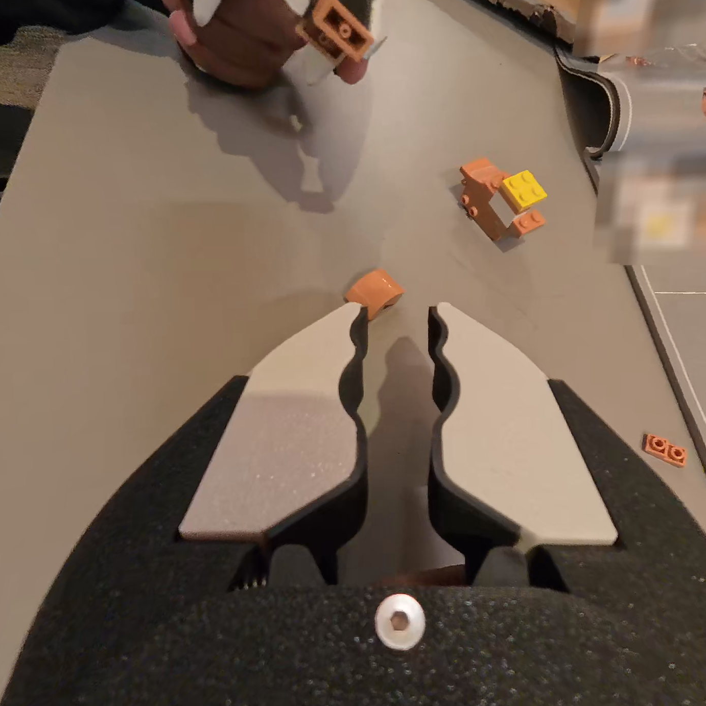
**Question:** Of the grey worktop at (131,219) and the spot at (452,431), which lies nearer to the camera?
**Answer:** spot at (452,431)

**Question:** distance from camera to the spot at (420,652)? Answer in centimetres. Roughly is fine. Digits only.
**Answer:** 5

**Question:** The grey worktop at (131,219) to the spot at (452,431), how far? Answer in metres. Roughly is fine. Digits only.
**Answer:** 0.19

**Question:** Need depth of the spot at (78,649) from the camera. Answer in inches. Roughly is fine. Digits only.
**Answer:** 2

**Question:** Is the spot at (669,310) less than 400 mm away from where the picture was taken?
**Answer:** yep

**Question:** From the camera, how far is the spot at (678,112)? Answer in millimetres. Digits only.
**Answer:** 200

